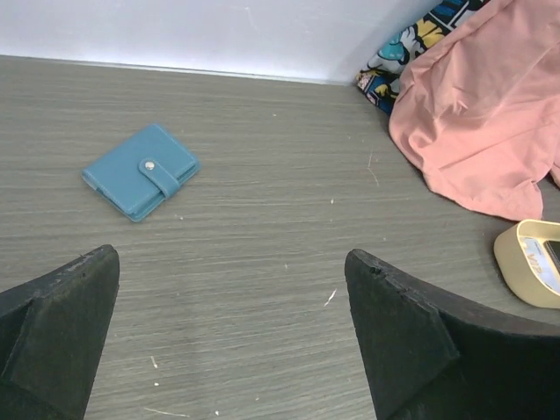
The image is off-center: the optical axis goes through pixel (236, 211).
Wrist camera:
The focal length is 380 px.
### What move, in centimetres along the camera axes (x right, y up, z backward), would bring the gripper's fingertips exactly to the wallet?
(-9.8, 5.7, -24.5)

